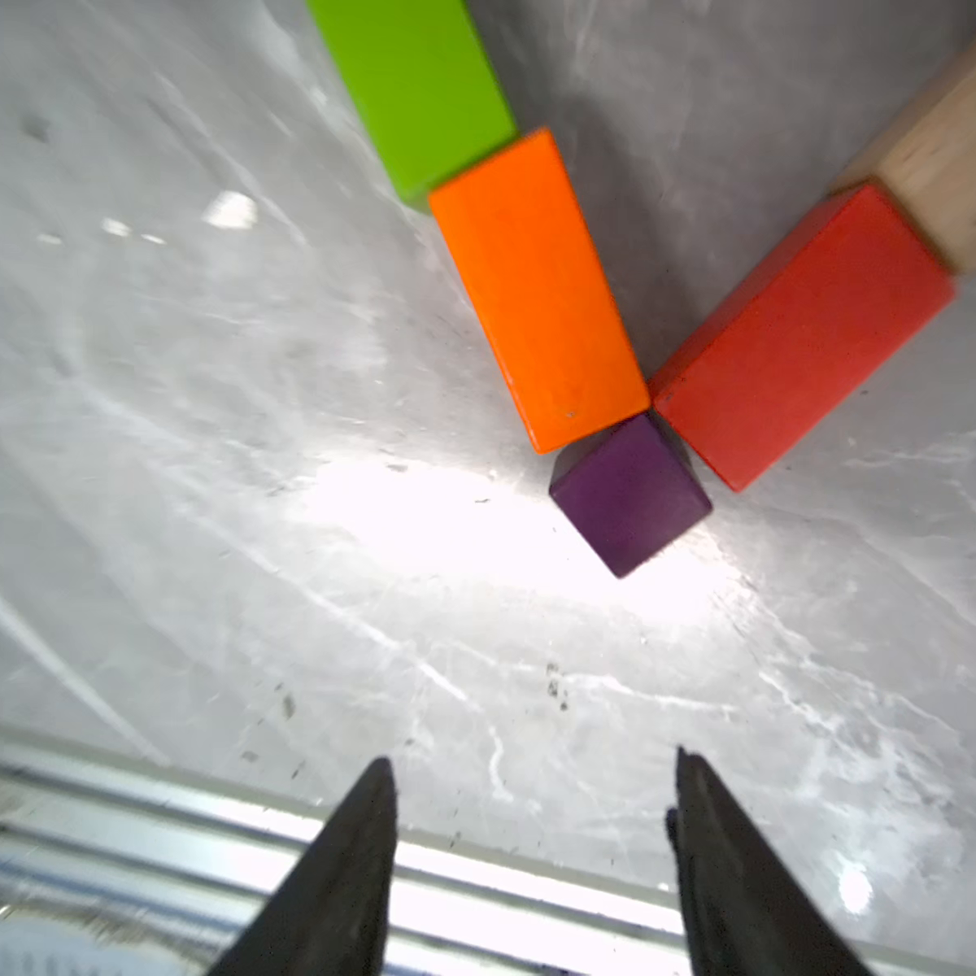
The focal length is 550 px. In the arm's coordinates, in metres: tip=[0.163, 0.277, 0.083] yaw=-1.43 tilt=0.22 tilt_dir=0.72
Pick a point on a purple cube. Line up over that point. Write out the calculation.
Purple cube: at (631, 499)
Going straight down, the gripper lands at: (546, 579)
Gap right in the picture ≈ 0.021 m
Gap up in the picture ≈ 0.035 m
Picture right, in the arm's axes = (cos(yaw), sin(yaw)) = (cos(-1.43), sin(-1.43)) = (0.140, -0.990)
Picture up, in the arm's axes = (-sin(yaw), cos(yaw)) = (0.990, 0.140)
Move = gap right * picture right + gap up * picture up = 0.021 * (0.140, -0.990) + 0.035 * (0.990, 0.140) = (0.038, -0.016) m
Target = tip + move = (0.163, 0.277) + (0.038, -0.016) = (0.201, 0.261) m
Distance to move = sqrt(0.038^2 + (-0.016)^2) = 0.041 m
Lined up already (within 0.02 m)? 0.041 >= 0.02, so no
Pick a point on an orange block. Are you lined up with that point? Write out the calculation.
Orange block: at (507, 208)
Going straight down, the gripper lands at: (546, 579)
Gap right in the picture ≈ -0.009 m
Gap up in the picture ≈ 0.095 m
Picture right, in the arm's axes = (cos(yaw), sin(yaw)) = (cos(-1.43), sin(-1.43)) = (0.140, -0.990)
Picture up, in the arm's axes = (-sin(yaw), cos(yaw)) = (0.990, 0.140)
Move = gap right * picture right + gap up * picture up = -0.009 * (0.140, -0.990) + 0.095 * (0.990, 0.140) = (0.093, 0.022) m
Target = tip + move = (0.163, 0.277) + (0.093, 0.022) = (0.256, 0.299) m
Distance to move = sqrt(0.093^2 + 0.022^2) = 0.096 m
Lined up (within 0.02 m)? 0.096 >= 0.02, so no
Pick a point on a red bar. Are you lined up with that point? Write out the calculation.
Red bar: at (843, 293)
Going straight down, the gripper lands at: (546, 579)
Gap right in the picture ≈ 0.062 m
Gap up in the picture ≈ 0.079 m
Picture right, in the arm's axes = (cos(yaw), sin(yaw)) = (cos(-1.43), sin(-1.43)) = (0.140, -0.990)
Picture up, in the arm's axes = (-sin(yaw), cos(yaw)) = (0.990, 0.140)
Move = gap right * picture right + gap up * picture up = 0.062 * (0.140, -0.990) + 0.079 * (0.990, 0.140) = (0.087, -0.050) m
Target = tip + move = (0.163, 0.277) + (0.087, -0.050) = (0.250, 0.227) m
Distance to move = sqrt(0.087^2 + (-0.050)^2) = 0.100 m
Lined up (within 0.02 m)? 0.100 >= 0.02, so no
